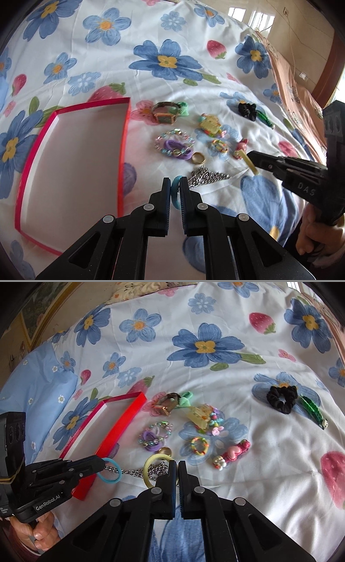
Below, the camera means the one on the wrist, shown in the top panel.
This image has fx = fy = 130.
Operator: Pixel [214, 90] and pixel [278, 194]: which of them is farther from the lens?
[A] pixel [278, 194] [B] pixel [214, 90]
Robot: [B] pixel [214, 90]
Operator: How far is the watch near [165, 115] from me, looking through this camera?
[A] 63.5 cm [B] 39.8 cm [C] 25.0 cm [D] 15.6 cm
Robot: [C] 25.0 cm
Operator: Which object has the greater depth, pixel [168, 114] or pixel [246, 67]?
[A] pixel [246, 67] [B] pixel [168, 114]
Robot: [A] pixel [246, 67]
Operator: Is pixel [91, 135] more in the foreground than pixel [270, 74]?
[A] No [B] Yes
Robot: [B] Yes
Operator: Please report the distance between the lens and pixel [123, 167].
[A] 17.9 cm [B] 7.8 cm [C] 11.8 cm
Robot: [A] 17.9 cm
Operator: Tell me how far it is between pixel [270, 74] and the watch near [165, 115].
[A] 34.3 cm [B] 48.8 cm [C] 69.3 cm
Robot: [C] 69.3 cm
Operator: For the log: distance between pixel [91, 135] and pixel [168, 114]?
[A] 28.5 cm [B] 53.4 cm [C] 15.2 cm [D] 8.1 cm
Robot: [C] 15.2 cm
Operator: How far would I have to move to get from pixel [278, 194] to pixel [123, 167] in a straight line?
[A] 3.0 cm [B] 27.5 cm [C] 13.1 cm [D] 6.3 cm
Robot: [B] 27.5 cm
